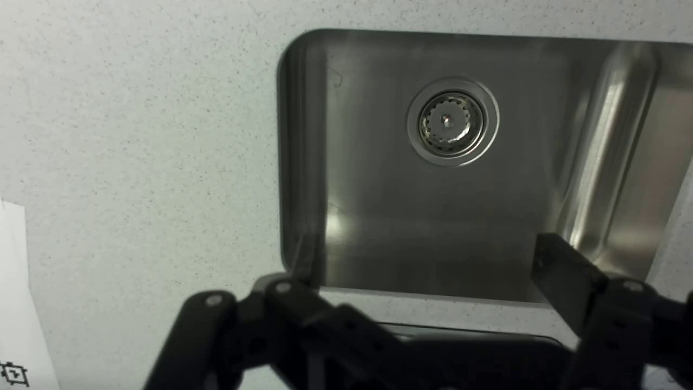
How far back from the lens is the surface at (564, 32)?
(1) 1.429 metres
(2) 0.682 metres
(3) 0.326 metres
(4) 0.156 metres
(3) 0.326 metres
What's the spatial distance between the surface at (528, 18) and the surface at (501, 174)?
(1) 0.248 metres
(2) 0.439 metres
(1) 0.248 metres
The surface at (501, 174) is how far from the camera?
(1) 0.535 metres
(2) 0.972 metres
(1) 0.535 metres
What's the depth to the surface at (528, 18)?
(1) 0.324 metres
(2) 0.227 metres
(1) 0.324 metres
